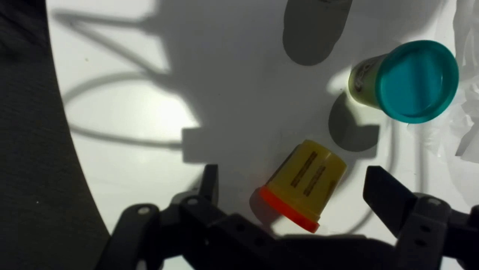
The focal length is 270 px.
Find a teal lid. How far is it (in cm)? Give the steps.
Position in the image: (418, 72)
Edges: (376, 81), (458, 81)
Apparent size = 458 − 376 = 82 px
Real size ≈ 5.1 cm
Depth = focal length × real size / apparent size = 270 × 5.1 / 82 = 16.8 cm
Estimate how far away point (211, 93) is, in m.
0.215
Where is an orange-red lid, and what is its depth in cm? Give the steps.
Position in the image: (277, 203)
Edges: (259, 190), (316, 230)
Apparent size = √((316 − 259)² + (230 − 190)²) = 70 px
Real size ≈ 4.5 cm
Depth = focal length × real size / apparent size = 270 × 4.5 / 70 = 17.4 cm
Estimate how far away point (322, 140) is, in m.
0.233
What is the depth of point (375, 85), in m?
0.176
